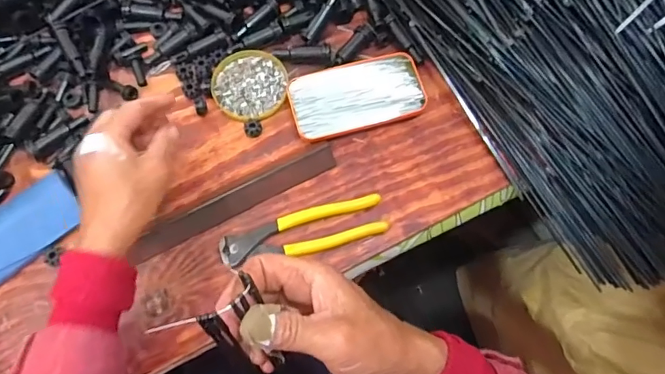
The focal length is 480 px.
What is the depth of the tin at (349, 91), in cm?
53.1
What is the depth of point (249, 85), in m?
0.535
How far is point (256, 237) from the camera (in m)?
0.477
